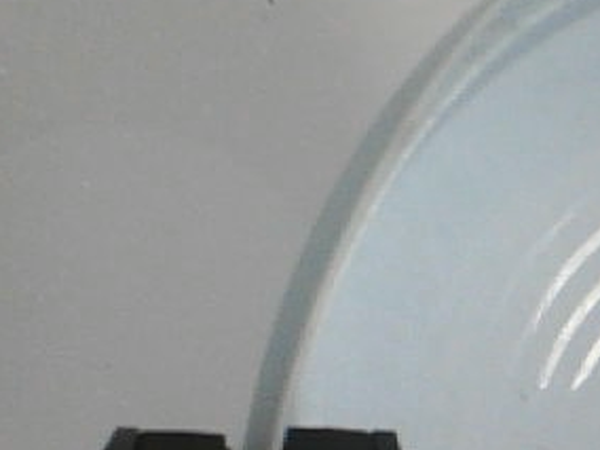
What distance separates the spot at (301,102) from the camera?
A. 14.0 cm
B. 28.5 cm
B. 28.5 cm
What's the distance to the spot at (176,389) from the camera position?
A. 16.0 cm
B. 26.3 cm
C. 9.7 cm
B. 26.3 cm
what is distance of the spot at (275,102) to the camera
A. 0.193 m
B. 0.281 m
B. 0.281 m
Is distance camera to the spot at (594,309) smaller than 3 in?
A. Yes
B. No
B. No
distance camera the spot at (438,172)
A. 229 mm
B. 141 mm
B. 141 mm
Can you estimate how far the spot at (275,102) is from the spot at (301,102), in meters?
0.008 m
